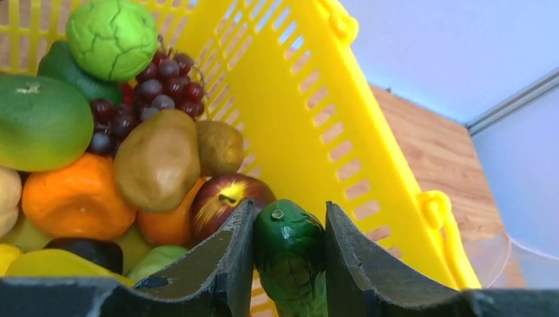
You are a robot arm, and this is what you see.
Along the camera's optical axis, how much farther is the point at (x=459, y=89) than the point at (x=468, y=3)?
Just about 0.195 metres.
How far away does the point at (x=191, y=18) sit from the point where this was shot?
0.388 metres or so.
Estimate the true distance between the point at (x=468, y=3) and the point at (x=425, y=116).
Looks like 0.255 metres.
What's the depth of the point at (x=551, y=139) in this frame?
Roughly 0.800 metres from the viewpoint.
